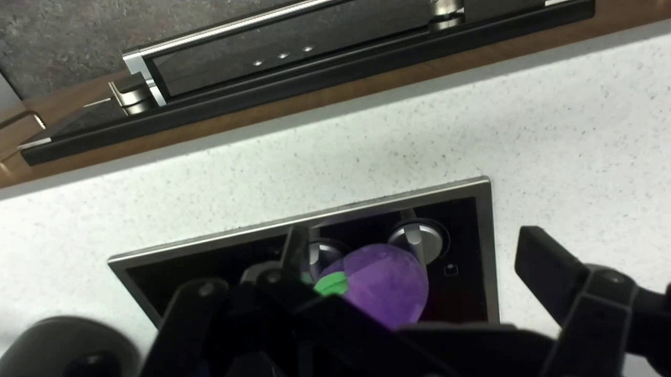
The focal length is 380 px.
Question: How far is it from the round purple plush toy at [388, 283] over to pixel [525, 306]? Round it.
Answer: Around 17 centimeters, point to point.

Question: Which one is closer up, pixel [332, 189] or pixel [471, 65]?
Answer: Pixel [332, 189], by the look of it.

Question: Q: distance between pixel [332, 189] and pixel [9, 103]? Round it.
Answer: About 133 centimeters, straight-line.

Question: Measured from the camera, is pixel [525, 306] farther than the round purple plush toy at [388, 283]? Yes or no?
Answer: yes

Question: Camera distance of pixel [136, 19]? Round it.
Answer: The depth is 106 centimeters.

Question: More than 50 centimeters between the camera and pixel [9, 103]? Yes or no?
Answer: yes

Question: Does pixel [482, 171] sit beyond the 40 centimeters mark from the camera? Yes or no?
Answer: no

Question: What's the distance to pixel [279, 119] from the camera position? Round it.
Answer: I'd estimate 26 centimeters.

